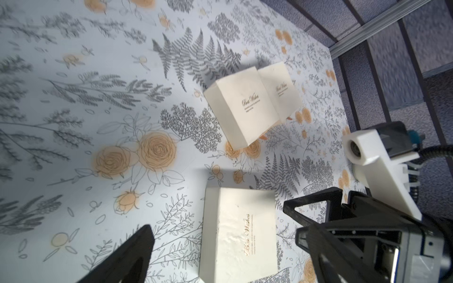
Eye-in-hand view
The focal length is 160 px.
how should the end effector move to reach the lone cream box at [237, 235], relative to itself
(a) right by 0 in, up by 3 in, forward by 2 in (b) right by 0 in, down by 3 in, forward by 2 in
(b) right by 0 in, down by 3 in, forward by 2 in
